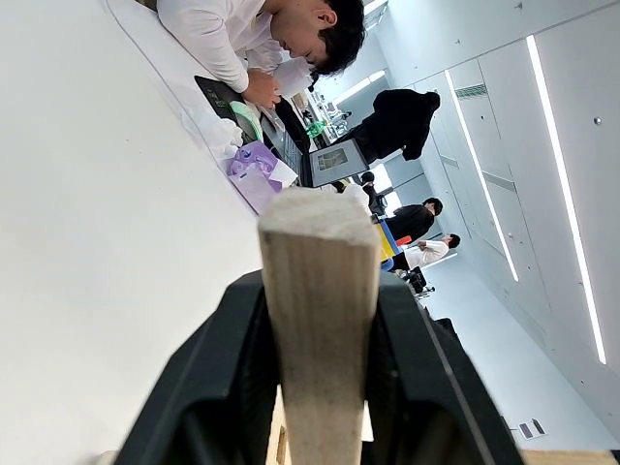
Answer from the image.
<question>Work out how far the spot at 36,226 is from the camera's viewpoint. (Unit: metres)</question>
<answer>0.197 m</answer>
<question>How far away does the spot at 282,42 sit from the point where this was shot in metres?</question>
<answer>0.860 m</answer>
<question>For the log: distance between the spot at 36,226 and the spot at 282,42 in metres?</question>
<answer>0.899 m</answer>
<question>Estimate how far the spot at 100,258 lies from the spot at 111,347 in the physical scene. (Unit: metres)</question>
<answer>0.071 m</answer>
<question>Quick one: how much further out is the spot at 195,131 than the spot at 100,258 in metres?</question>
<answer>0.242 m</answer>
<question>what's the gap in depth from the spot at 111,347 to the spot at 81,115
(Unit: metres)</question>
<answer>0.069 m</answer>
<question>So how far away from us is the spot at 142,255 in this picture in metres?</question>
<answer>0.267 m</answer>
